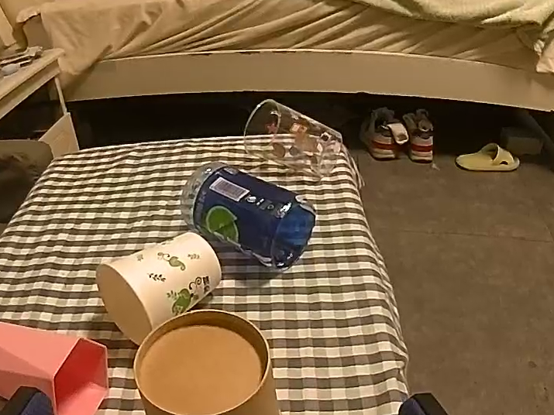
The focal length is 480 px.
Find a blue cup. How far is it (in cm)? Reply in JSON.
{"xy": [251, 213], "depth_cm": 39.5}
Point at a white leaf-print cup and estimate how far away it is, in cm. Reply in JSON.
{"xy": [162, 282], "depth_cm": 34.4}
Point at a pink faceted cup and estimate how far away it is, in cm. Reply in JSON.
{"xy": [42, 372], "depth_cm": 28.3}
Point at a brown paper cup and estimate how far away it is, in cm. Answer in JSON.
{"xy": [212, 402], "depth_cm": 23.7}
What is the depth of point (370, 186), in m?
1.427
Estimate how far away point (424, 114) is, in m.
1.510
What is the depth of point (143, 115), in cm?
182.0
